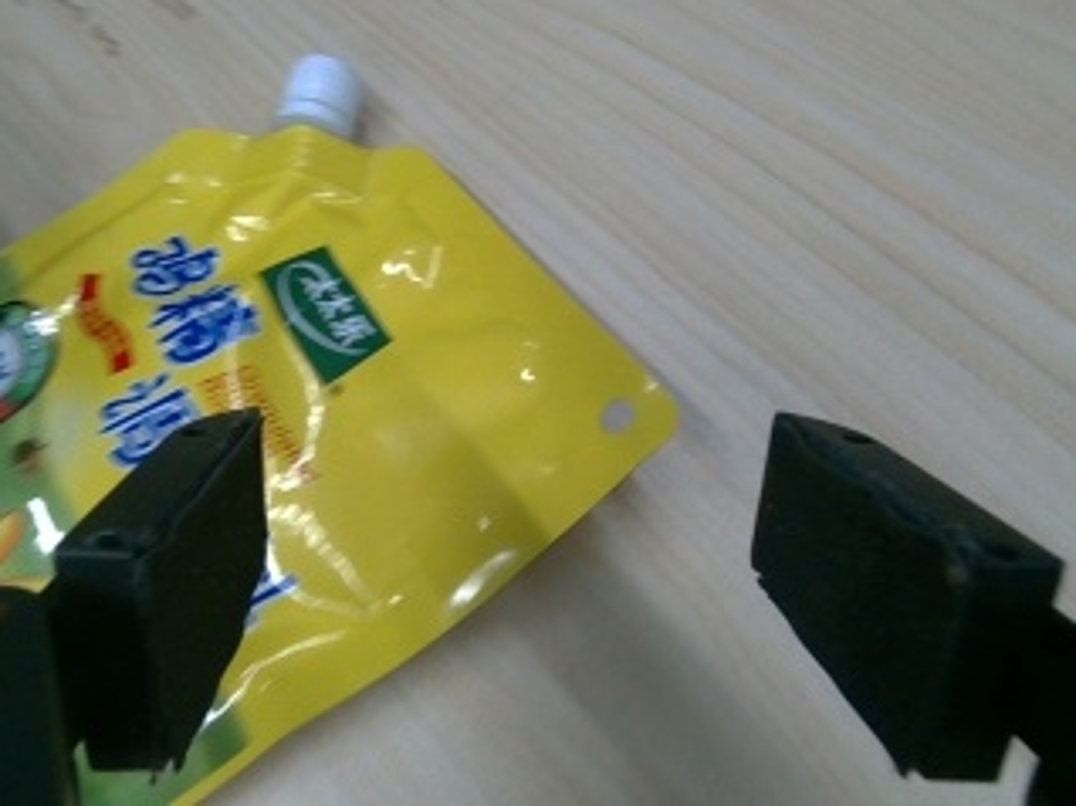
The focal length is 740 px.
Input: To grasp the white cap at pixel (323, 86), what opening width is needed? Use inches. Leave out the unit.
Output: 1
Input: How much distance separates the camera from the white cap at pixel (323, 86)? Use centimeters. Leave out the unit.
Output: 21
